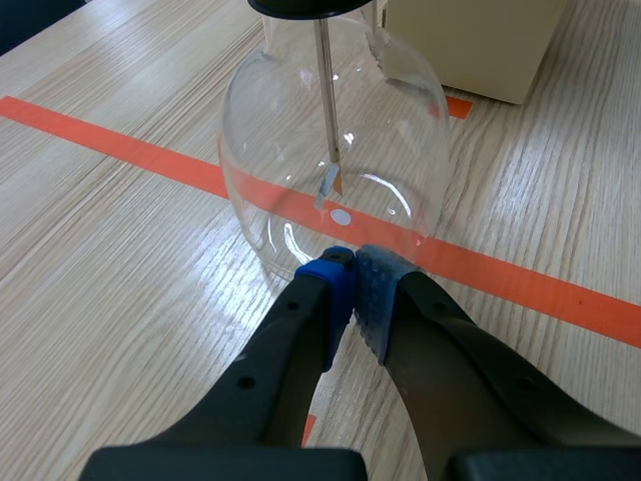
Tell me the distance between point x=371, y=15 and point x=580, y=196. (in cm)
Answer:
15.9
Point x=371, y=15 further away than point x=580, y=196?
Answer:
No
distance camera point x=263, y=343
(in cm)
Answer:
8.9
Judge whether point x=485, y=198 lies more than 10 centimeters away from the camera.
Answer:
Yes
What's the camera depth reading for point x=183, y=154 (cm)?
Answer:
24.2
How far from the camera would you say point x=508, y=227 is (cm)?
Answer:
19.6
